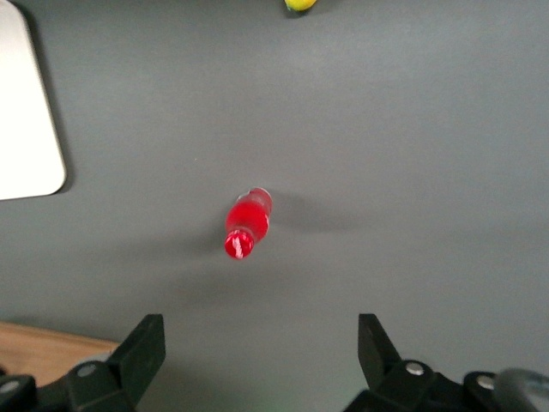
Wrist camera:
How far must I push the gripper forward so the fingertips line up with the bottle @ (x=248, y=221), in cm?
The approach-axis offset between the TCP and the bottle @ (x=248, y=221) is 20.1 centimetres.
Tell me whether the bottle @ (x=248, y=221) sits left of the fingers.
yes
